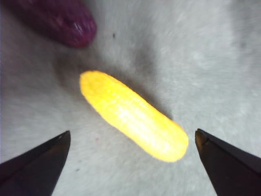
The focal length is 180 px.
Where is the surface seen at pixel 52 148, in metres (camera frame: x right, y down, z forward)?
(-0.046, 0.028, 0.105)

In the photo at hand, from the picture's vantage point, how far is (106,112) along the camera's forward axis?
0.166 m

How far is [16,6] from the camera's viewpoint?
0.471ft

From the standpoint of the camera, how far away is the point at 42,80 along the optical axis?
0.567 feet

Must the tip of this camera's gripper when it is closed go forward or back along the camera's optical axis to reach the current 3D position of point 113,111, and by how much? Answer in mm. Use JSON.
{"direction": "forward", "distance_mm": 32}

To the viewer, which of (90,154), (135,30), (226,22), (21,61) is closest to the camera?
(21,61)

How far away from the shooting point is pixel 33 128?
16.9 centimetres

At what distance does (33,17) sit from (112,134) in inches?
5.15

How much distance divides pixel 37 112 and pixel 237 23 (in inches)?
11.99

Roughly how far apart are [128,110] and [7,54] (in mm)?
116

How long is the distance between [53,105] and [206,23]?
228 millimetres

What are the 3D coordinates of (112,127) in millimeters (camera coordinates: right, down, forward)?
(-23, 32, 203)

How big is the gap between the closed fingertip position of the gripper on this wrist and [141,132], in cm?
4.2

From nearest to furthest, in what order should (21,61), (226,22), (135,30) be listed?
(21,61) < (135,30) < (226,22)

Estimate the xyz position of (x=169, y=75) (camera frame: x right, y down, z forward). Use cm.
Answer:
(4.6, -2.9, 23.5)

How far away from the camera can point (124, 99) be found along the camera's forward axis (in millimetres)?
165

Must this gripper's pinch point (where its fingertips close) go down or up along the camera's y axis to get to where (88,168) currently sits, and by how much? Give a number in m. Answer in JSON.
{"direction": "down", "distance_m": 0.045}

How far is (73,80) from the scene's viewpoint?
18.5 centimetres

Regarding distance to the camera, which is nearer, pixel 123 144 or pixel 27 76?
pixel 27 76

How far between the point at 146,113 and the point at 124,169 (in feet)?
0.264

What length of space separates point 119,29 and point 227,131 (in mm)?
218

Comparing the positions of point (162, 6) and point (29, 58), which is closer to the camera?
point (29, 58)

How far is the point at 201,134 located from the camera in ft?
0.405

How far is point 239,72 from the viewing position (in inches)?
11.57

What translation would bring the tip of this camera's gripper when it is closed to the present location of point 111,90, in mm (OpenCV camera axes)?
(-20, -34, 31)

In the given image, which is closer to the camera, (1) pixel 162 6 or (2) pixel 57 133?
(2) pixel 57 133

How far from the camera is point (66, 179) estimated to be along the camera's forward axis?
183 millimetres
